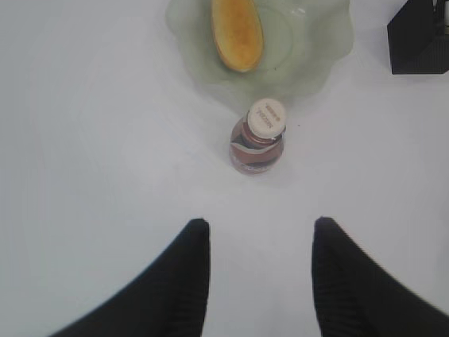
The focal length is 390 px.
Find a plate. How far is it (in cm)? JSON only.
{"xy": [322, 37], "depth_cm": 48.9}
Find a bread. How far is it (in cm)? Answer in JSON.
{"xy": [236, 21], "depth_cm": 44.1}
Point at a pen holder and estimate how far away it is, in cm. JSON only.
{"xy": [433, 41], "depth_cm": 42.8}
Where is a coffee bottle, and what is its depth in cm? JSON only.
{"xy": [258, 134], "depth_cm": 32.2}
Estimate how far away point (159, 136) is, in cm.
47.0
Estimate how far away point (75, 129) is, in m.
0.464
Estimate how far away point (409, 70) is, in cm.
50.4
